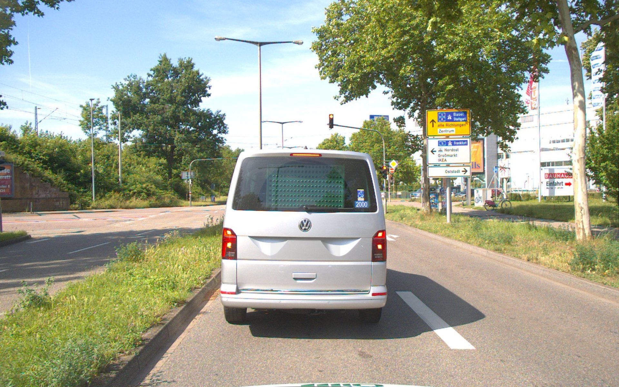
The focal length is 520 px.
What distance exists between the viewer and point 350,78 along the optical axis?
2400cm

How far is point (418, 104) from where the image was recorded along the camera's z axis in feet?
89.6

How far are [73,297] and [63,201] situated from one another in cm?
4643

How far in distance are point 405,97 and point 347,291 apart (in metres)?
23.2

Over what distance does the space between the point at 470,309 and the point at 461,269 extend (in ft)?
12.5

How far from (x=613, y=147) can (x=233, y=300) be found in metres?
23.4

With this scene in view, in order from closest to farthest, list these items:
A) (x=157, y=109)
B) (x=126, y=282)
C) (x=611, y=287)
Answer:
(x=126, y=282) < (x=611, y=287) < (x=157, y=109)

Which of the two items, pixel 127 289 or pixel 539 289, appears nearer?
pixel 127 289

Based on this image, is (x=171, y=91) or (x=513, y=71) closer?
(x=513, y=71)

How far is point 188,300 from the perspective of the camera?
6.48 meters

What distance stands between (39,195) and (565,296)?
48776mm

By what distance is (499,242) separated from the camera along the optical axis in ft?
47.1

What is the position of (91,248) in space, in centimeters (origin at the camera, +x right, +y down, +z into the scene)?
(-658, 164, 1536)

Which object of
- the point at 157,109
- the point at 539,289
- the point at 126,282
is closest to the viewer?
the point at 126,282

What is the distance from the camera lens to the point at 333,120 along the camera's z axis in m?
31.7

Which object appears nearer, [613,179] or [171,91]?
[613,179]

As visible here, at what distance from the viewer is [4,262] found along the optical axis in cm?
1309

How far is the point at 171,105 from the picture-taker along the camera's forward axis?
257 ft

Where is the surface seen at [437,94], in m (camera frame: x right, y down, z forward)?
(6.16, -4.56, 26.16)

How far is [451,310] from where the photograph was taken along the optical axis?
6852 millimetres

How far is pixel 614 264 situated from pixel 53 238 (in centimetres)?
1936

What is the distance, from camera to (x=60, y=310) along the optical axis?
599cm

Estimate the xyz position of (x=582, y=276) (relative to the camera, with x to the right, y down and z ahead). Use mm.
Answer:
(4571, 1396, 8889)
